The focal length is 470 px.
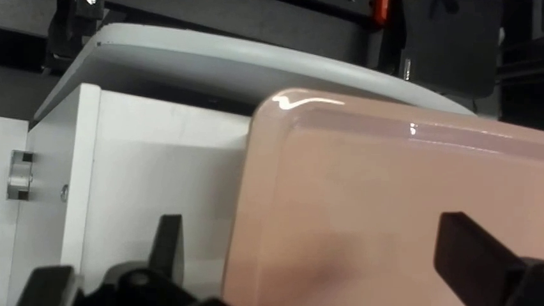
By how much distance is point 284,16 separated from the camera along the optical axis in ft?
1.335

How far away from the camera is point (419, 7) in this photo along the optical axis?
48.1 centimetres

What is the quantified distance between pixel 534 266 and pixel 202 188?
5.62 inches

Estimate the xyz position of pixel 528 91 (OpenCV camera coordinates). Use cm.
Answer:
(84.2, -20.1, 165.3)

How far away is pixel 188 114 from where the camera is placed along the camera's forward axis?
0.224m

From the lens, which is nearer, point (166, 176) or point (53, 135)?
point (166, 176)

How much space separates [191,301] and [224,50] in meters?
0.120

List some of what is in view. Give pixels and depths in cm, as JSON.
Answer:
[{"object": "arched panel", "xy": [267, 53], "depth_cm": 19.5}]

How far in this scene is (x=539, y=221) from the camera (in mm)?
255

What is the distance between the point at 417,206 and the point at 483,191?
0.044 meters

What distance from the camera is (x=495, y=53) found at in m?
0.544

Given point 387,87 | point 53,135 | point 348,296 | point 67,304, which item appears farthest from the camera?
point 53,135

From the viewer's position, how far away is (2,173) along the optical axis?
1.656 feet

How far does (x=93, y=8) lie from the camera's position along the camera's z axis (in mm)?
280

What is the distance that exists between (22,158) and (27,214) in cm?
5.0

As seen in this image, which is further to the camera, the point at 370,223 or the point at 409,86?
the point at 409,86

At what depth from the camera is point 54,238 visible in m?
0.213

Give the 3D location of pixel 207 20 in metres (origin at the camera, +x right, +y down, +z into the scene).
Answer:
(-0.051, -0.104, 0.370)
